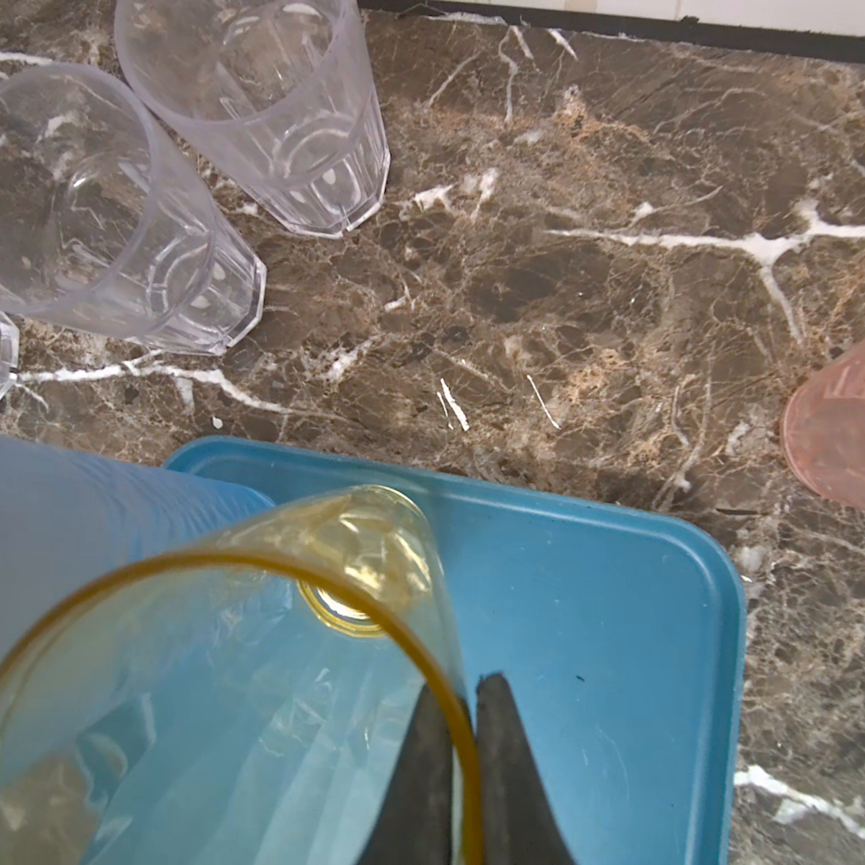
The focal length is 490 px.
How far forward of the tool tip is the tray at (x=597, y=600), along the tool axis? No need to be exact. about 4 inches
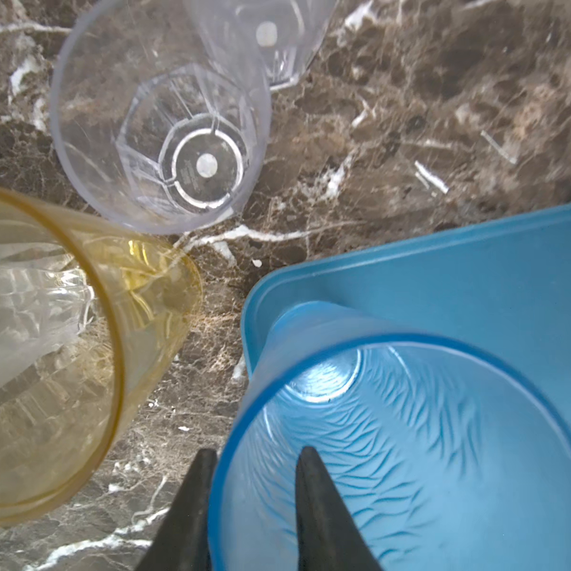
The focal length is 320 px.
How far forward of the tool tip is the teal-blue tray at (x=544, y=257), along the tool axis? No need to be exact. about 5 inches
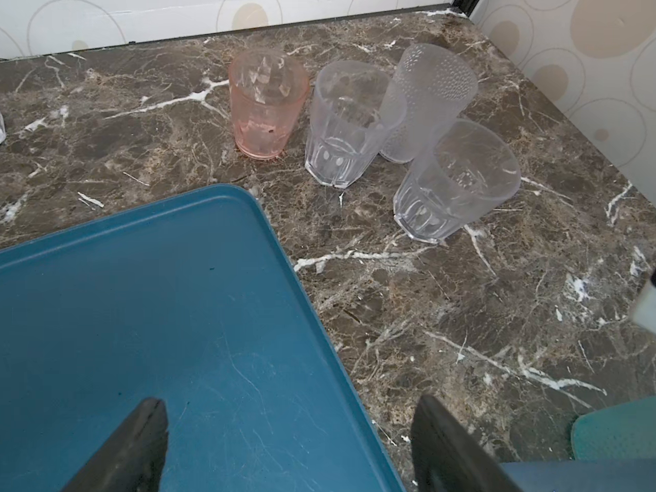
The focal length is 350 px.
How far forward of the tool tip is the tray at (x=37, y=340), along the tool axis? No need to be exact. about 5 inches
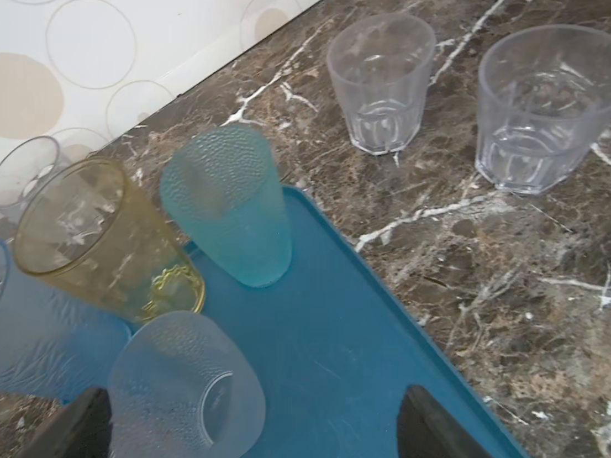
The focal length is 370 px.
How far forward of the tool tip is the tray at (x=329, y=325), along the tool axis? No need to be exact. about 6 inches
